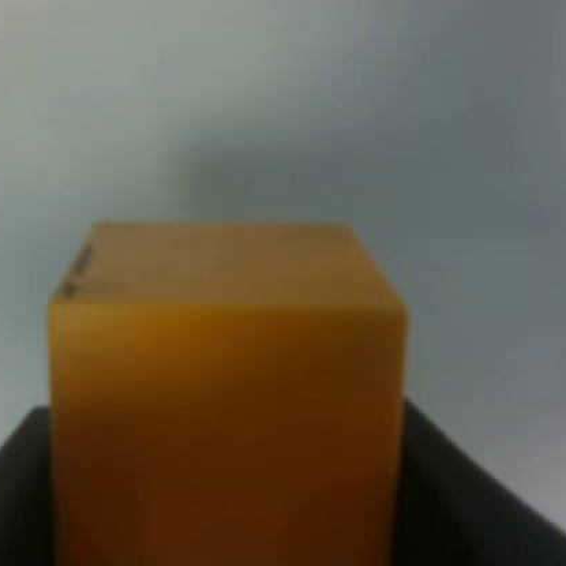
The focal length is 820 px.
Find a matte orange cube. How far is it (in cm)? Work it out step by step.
Location: (228, 358)
Opposite edges: (52, 394), (401, 394)
Apparent size = 401 - 52 = 349 px
Actual size ~ 4.1 cm
Distance from the camera = focal length * actual size / apparent size = 820 * 4.1 / 349 = 9.6 cm
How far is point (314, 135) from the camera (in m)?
0.166
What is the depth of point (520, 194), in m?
0.173
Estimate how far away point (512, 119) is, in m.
0.165
